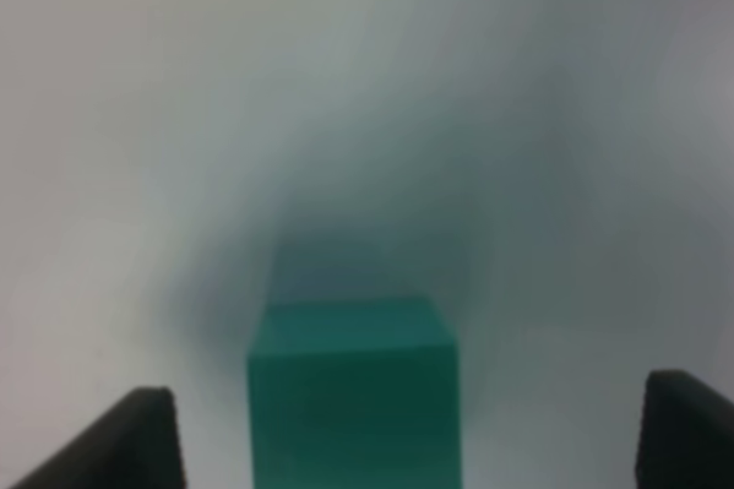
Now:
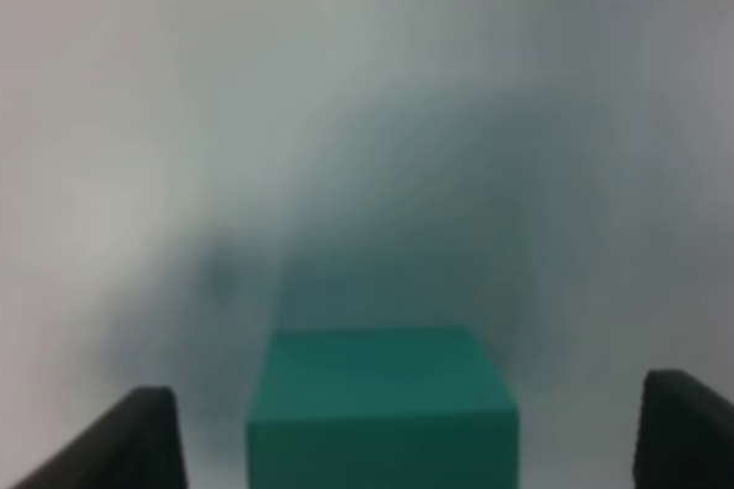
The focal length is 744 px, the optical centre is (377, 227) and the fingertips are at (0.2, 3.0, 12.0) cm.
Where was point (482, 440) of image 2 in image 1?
[430, 370]
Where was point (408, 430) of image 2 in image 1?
[373, 363]
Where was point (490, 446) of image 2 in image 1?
[437, 375]
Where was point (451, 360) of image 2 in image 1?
[412, 320]
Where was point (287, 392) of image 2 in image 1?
[280, 341]
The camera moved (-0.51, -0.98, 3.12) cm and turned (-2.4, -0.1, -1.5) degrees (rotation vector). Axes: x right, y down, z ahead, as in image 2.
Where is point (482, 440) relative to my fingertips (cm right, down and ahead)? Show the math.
Match in image 1: (430, 370)
Lens distortion: small
Without the rotation = (430, 370) rotated by (2.4, 0.1, 1.5) degrees = (428, 339)
Shift in y = 339 − 440 = -101 px
Pixels from centre = 339 − 227 = 112 px
Depth = (focal length × move down − pixels from centre × move ahead) ÷ shift = (744 × (-0.98) − 112 × 3.12) ÷ (-101) = (-729.12 − 349.44) ÷ (-101) = -1078.56 ÷ (-101) = 10.7 cm
Right of the camera = (x − centre x) × depth ÷ focal length = (482 − 377) × 10.7 ÷ 744 = 1.5 cm
Down from the camera = (y − centre y) × depth ÷ focal length = (440 − 227) × 10.7 ÷ 744 = 3.1 cm
From the fingertips = (right, down, depth) − fingertips = (1.5, 3.1, 10.7) − (0.2, 3.0, 12.0) = (1.3, 0.1, -1.3) cm
Would the fingertips close on that exact spot? yes
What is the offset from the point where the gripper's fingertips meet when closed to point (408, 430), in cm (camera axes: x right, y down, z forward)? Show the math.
Match in image 1: (373, 363)
Lens distortion: small
Without the rotation = (373, 363) rotated by (2.4, 0.1, 1.5) degrees = (371, 331)
Shift in y = 331 − 430 = -99 px
Pixels from centre = 331 − 227 = 104 px
Depth = (focal length × move down − pixels from centre × move ahead) ÷ shift = (744 × (-0.98) − 104 × 3.12) ÷ (-99) = (-729.12 − 324.48) ÷ (-99) = -1053.6 ÷ (-99) = 10.6 cm
Right of the camera = (x − centre x) × depth ÷ focal length = (408 − 377) × 10.6 ÷ 744 = 0.4 cm
Down from the camera = (y − centre y) × depth ÷ focal length = (430 − 227) × 10.6 ÷ 744 = 2.9 cm
From the fingertips = (right, down, depth) − fingertips = (0.4, 2.9, 10.6) − (0.2, 3.0, 12.0) = (0.2, -0.1, -1.4) cm
Would the fingertips close on that exact spot? yes
